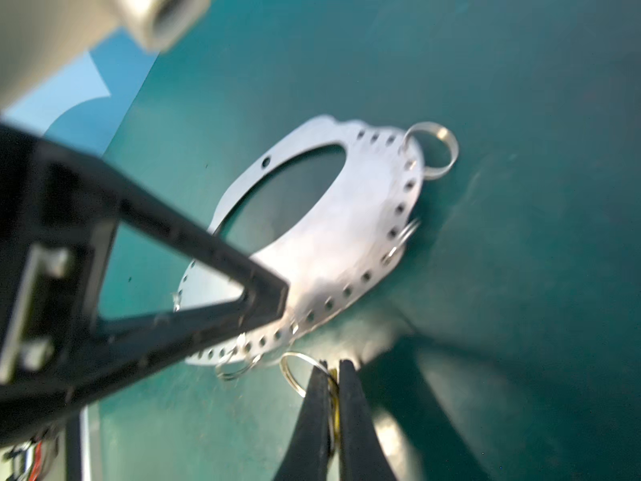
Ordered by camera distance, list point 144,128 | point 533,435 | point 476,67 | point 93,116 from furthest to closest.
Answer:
point 93,116
point 144,128
point 476,67
point 533,435

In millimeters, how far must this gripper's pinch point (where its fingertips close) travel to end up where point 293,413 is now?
50

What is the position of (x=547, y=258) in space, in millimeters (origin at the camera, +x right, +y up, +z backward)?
(76, -5, -88)

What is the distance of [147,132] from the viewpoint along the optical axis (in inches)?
13.13

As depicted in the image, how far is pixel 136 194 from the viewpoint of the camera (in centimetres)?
7.1

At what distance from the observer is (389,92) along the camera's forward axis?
0.450ft

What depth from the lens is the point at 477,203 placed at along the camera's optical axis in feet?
0.339

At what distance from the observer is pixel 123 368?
0.262 ft

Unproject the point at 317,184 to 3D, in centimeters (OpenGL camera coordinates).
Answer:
(-0.1, 3.1, -15.2)

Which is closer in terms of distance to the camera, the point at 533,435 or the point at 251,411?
the point at 533,435

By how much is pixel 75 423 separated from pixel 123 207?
29.4 cm

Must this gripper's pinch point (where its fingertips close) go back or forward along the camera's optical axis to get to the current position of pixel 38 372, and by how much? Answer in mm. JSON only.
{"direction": "back", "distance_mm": 32}

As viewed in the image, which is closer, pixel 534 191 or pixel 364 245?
pixel 534 191

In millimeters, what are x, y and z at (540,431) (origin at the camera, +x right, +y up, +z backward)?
(66, -53, -83)

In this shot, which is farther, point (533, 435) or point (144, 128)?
point (144, 128)

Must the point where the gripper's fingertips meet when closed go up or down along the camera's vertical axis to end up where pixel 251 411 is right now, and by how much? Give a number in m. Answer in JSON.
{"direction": "down", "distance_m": 0.040}

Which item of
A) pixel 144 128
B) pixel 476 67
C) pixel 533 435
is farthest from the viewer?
pixel 144 128

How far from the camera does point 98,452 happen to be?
0.232 meters

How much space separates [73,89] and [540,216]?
549mm

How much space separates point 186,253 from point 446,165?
0.105 metres

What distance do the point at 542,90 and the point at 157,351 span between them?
0.159 meters

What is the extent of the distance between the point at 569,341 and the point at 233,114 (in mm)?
241

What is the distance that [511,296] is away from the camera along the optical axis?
0.302 feet

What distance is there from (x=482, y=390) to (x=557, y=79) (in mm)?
109

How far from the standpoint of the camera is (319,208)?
0.144 metres

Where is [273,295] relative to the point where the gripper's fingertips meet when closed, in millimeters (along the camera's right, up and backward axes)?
(-20, 24, -8)

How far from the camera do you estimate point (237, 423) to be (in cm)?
15.3
